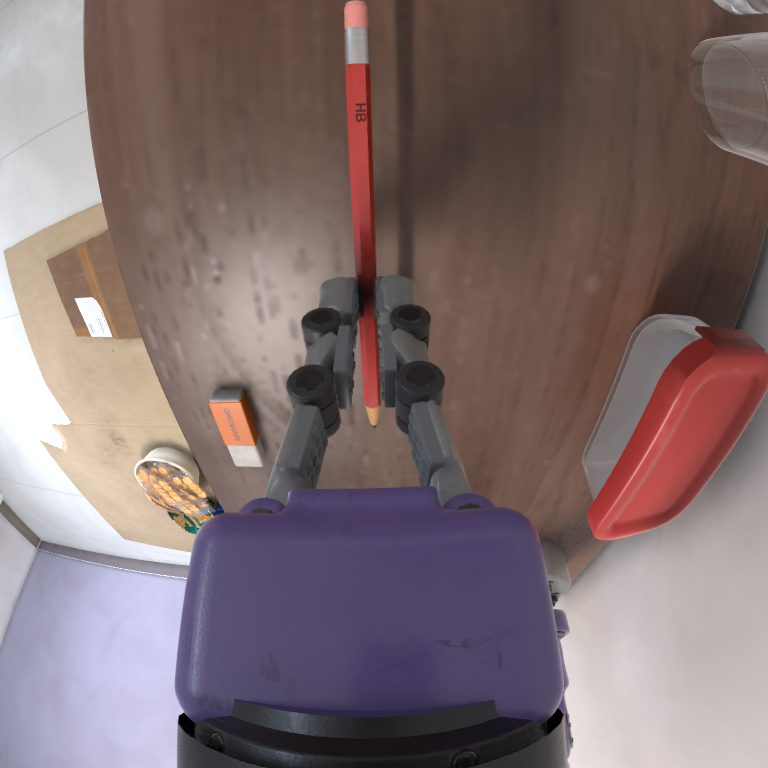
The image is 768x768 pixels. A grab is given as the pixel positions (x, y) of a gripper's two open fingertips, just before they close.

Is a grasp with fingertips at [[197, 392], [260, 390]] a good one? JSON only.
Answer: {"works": true}

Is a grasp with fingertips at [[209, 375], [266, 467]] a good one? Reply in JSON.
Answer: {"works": true}

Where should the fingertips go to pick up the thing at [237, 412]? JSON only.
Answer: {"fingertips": [[210, 426], [272, 425]]}

